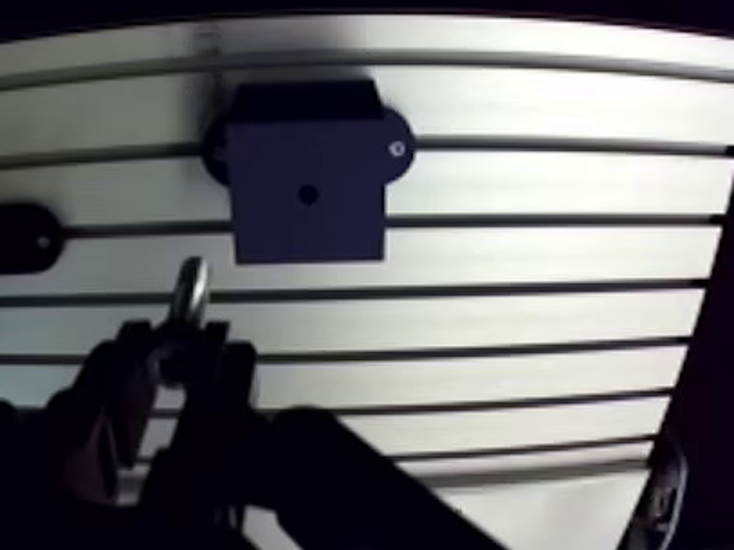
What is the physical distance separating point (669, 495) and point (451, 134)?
0.389m

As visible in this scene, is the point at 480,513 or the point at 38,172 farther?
the point at 480,513

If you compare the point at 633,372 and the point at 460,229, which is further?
the point at 633,372

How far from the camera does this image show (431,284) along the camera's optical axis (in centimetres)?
44.1

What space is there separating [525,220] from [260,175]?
185mm

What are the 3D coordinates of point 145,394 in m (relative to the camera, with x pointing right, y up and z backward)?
(-0.052, -0.028, -0.155)

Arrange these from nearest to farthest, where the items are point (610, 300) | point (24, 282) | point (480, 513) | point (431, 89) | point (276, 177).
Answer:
1. point (276, 177)
2. point (431, 89)
3. point (24, 282)
4. point (610, 300)
5. point (480, 513)

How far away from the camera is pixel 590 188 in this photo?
41.2cm

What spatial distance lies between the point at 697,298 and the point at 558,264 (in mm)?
121

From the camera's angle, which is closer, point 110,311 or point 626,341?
point 110,311

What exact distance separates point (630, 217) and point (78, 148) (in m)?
0.351

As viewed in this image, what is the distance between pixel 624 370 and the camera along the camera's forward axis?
0.492 m

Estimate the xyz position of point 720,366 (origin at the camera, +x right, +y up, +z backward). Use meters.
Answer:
(1.043, -0.264, -1.827)

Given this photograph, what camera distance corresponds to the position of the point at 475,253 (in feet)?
1.413

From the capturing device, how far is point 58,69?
0.354m

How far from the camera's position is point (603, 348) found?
0.481 m

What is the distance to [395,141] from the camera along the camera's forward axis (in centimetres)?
37.7

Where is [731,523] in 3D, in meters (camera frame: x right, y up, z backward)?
(1.409, -0.932, -2.249)

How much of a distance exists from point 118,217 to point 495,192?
0.228 m

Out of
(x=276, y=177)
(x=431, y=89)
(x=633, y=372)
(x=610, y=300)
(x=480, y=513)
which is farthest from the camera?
(x=480, y=513)

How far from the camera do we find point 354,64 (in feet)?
1.204

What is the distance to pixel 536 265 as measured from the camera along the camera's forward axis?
0.438m
